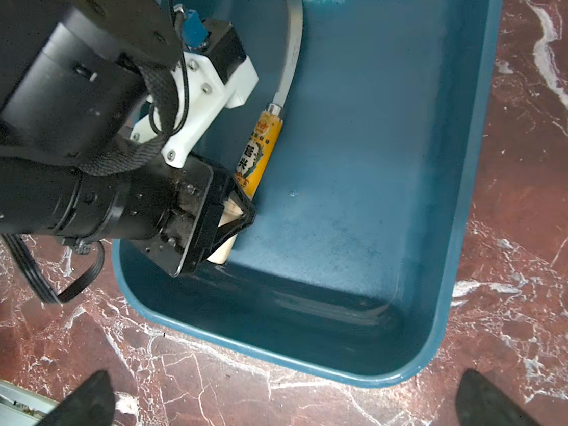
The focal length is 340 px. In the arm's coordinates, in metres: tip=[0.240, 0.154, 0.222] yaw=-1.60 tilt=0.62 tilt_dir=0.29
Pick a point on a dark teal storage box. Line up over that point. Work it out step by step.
Dark teal storage box: pixel (327, 297)
Going straight down, the gripper lands at: (337, 286)
Gap right in the picture ≈ -0.009 m
Gap up in the picture ≈ -0.009 m
Picture right, in the arm's axes = (cos(yaw), sin(yaw)) = (cos(-1.60), sin(-1.60)) = (-0.029, -1.000)
Picture up, in the arm's axes = (-sin(yaw), cos(yaw)) = (1.000, -0.029)
Move = gap right · picture right + gap up · picture up = -0.009 · (-0.029, -1.000) + (-0.009) · (1.000, -0.029) = (-0.009, 0.009) m
New position = tip + move = (0.240, 0.154) + (-0.009, 0.009) = (0.231, 0.163) m
Distance to move = √((-0.009)² + 0.009²) = 0.013 m
Lined up before moving (within 0.02 m)? 0.013 < 0.02, so yes
